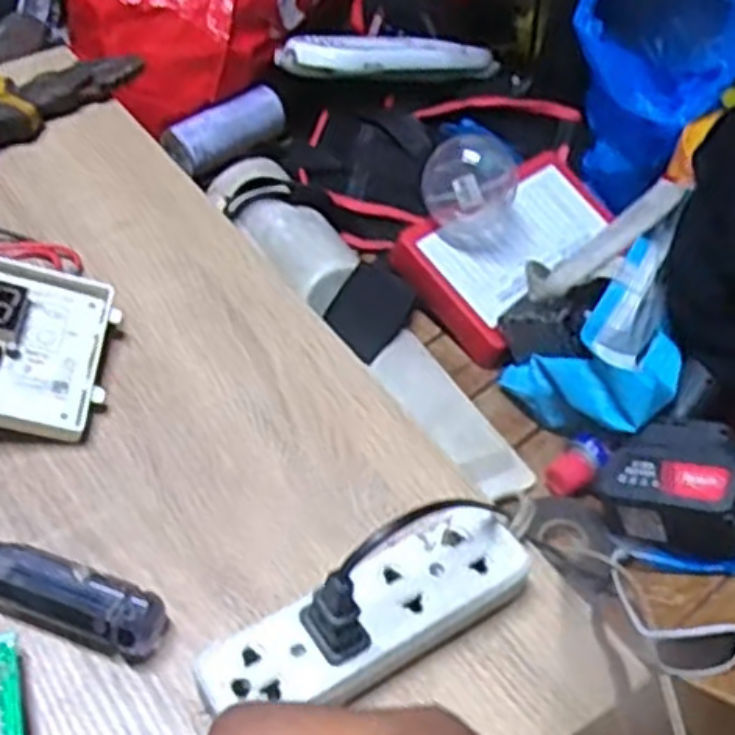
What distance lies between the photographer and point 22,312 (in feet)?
1.472

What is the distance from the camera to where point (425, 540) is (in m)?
0.382

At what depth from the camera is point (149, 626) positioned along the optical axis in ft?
1.165

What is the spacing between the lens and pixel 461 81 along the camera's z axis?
1.135 metres

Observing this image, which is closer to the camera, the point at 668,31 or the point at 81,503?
the point at 81,503

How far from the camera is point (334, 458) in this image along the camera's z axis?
0.436 meters

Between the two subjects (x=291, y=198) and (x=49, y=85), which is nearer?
(x=49, y=85)

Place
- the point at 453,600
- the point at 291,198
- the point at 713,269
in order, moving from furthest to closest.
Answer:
the point at 291,198
the point at 713,269
the point at 453,600

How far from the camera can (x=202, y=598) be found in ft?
1.251

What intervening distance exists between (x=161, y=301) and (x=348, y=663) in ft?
0.814

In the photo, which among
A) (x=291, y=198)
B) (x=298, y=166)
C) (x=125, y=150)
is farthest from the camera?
(x=298, y=166)

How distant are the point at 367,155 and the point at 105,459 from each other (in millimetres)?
728

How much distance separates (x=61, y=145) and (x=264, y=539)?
0.329 meters

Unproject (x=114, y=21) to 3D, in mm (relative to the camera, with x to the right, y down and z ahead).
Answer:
(-297, -401, 1078)

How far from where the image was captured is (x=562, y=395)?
0.845m

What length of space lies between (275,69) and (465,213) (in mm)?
391

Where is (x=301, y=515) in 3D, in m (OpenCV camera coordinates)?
(-0.030, 0.068, 0.405)

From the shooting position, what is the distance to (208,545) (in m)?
0.400

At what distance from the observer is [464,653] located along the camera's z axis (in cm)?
37.3

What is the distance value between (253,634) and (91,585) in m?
0.070

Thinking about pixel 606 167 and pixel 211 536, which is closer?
pixel 211 536

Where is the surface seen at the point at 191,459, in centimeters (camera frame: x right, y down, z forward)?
(-8.6, 4.5, 43.0)

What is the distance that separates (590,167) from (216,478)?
768 millimetres
